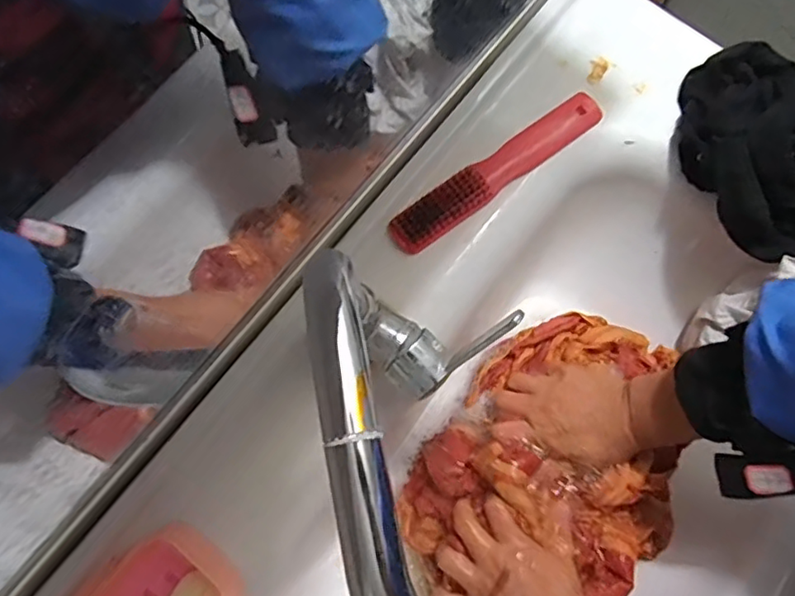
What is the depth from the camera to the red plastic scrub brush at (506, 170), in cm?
50.4
